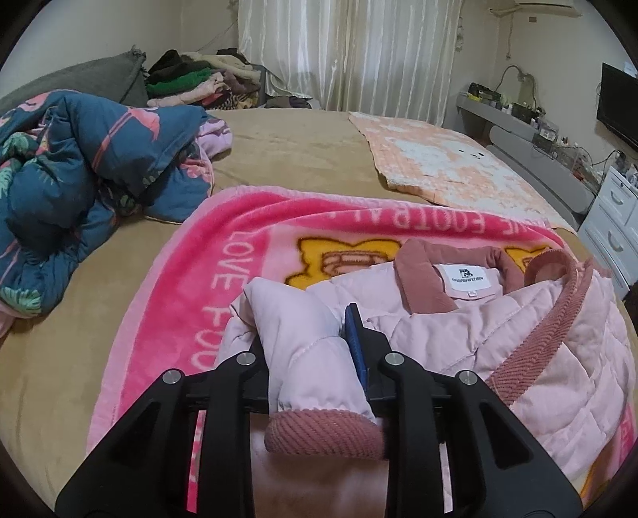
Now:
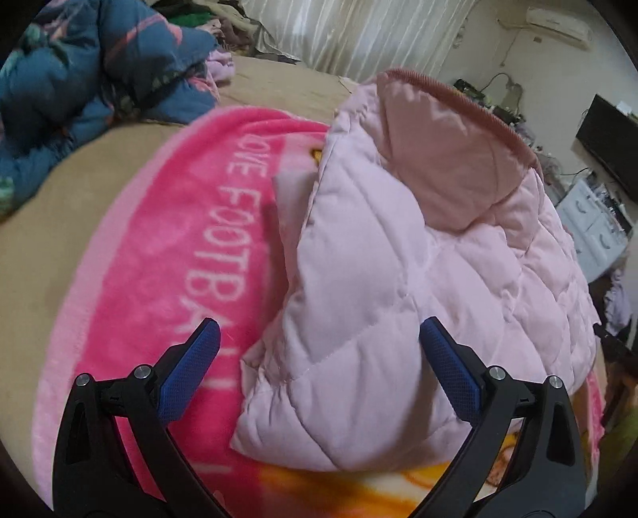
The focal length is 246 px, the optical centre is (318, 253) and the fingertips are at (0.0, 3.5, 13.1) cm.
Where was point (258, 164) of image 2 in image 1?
[241, 273]
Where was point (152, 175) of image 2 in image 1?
[148, 297]
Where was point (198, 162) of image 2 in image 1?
[186, 277]
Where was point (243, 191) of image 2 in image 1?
[225, 310]
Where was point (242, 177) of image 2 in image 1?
[224, 293]
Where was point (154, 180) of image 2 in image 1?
[150, 302]
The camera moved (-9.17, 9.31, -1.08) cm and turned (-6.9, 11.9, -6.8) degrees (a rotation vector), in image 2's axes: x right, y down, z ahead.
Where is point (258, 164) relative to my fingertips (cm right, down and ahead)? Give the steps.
Match in image 1: (241, 273)
Lens distortion: small
With the camera's turn undone = (241, 273) rotated by (6.9, -11.9, 6.8) degrees = (180, 230)
Shift in x = 180 - 258 = -78 px
Pixels from centre = 180 - 318 = -138 px
Depth = (focal length * move right - pixels from centre * move ahead) / shift = (246 * (-9.17) - (-138) * (-1.08)) / (-78) = (-2255.82 - 149.04) / (-78) = -2404.86 / (-78) = 30.8 cm
Right of the camera: about -8.0 cm
Down from the camera: about -12.1 cm
Offset = (right, down, depth) - fingertips = (-8.0, -12.1, 30.8) - (0.0, 3.5, 13.1) = (-8.0, -15.6, 17.7) cm
Between the fingers? no
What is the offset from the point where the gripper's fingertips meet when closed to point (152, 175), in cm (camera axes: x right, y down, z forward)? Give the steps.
Match in image 1: (148, 297)
Lens distortion: too large to triangulate
Depth by eye: about 23.9 cm
Right of the camera: about -20.2 cm
Down from the camera: about -9.6 cm
Offset = (right, down, depth) - fingertips = (-20.2, -9.6, 23.9) - (0.0, 3.5, 13.1) = (-20.2, -13.1, 10.8) cm
Between the fingers? no
